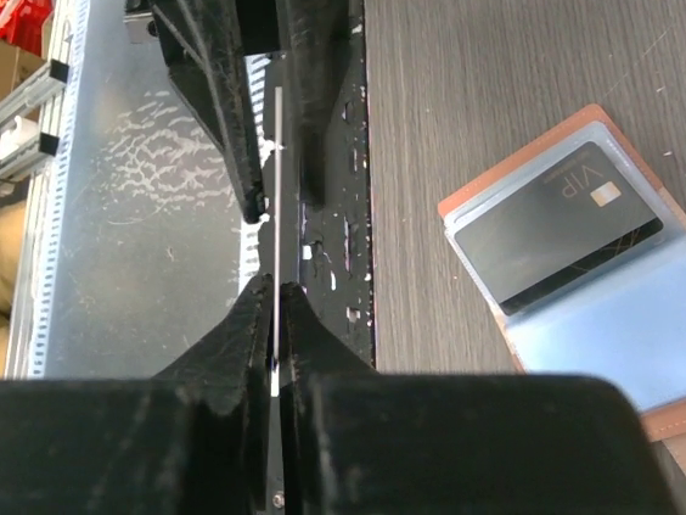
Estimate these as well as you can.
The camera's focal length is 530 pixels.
the black credit card @ (x=573, y=219) how wide
Round it.
Answer: 5 cm
Quick question, how long is the black credit card @ (x=573, y=219)? Round it.
Answer: 8 cm
